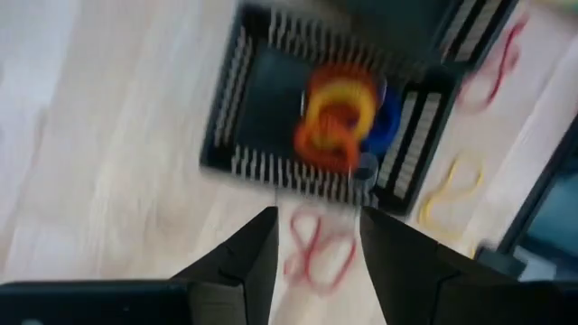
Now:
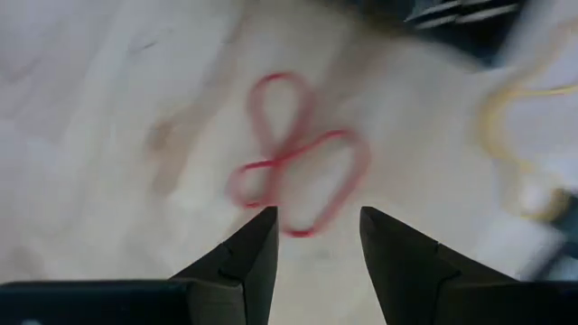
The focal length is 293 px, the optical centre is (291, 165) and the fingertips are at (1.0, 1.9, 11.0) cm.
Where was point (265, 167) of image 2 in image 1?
[300, 257]
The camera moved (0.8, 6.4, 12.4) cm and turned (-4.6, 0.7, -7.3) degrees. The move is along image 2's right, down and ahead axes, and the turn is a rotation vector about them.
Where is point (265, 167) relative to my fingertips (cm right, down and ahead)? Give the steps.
In image 1: (300, 257)
Lens distortion: small
Corrected for the turn = (300, 257) rotated by (4.6, -0.7, 7.3) degrees = (286, 232)
Shift in y = 232 − 167 = 65 px
Pixels from centre = 232 − 165 = 67 px
Depth = (focal length × move down − pixels from centre × move ahead) ÷ shift = (293 × 6.4 − 67 × 12.4) ÷ 65 = (1875.2 − 830.8) ÷ 65 = 1044.4 ÷ 65 = 16.1 cm
Right of the camera = (x − centre x) × depth ÷ focal length = (265 − 291) × 16.1 ÷ 293 = -1.4 cm
Down from the camera = (y − centre y) × depth ÷ focal length = (167 − 165) × 16.1 ÷ 293 = 0.1 cm
Offset = (right, down, depth) − fingertips = (-1.4, 0.1, 16.1) − (1.0, 1.9, 11.0) = (-2.4, -1.8, 5.1) cm
Would the fingertips close on that exact spot? no
